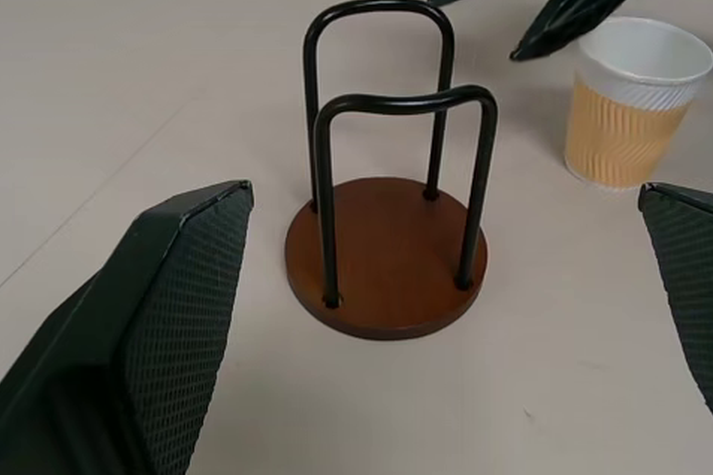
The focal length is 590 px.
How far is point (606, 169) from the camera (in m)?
0.34
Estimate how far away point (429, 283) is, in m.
0.28
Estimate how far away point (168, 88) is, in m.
0.42
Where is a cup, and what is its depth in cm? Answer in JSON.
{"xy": [640, 87], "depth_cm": 29.7}
